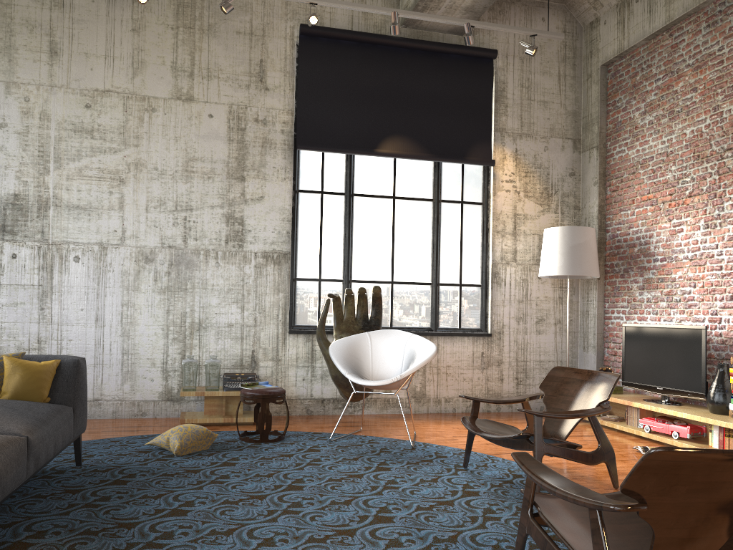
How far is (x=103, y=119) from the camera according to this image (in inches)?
269

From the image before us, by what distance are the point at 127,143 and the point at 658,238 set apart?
5895mm

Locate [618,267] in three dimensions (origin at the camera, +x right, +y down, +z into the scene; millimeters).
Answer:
(3035, -337, 7631)

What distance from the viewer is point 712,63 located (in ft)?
20.6

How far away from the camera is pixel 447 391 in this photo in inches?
304

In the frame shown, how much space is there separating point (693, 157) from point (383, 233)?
3.43m

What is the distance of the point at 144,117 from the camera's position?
6937mm

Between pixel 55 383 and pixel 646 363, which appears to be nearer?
pixel 55 383

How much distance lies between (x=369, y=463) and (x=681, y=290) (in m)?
3.88

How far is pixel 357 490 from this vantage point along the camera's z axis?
423 cm

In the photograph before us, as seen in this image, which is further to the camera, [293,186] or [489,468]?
[293,186]

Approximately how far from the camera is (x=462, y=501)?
404cm

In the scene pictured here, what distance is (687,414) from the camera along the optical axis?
5.68 metres

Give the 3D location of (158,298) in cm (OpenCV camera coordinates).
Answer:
(-227, 3, 693)

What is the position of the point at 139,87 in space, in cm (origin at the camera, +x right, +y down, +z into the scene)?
(-248, -228, 693)

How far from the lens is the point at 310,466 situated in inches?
192

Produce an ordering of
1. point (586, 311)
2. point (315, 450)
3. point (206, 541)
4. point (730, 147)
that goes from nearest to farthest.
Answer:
point (206, 541) → point (315, 450) → point (730, 147) → point (586, 311)

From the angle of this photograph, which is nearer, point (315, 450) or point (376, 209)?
point (315, 450)

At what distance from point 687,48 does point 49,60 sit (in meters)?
6.72

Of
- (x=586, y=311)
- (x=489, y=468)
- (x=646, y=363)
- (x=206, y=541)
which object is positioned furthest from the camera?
(x=586, y=311)

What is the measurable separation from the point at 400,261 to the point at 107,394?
3630 millimetres

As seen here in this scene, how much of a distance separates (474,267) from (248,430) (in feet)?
11.4

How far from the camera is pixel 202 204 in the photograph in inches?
278
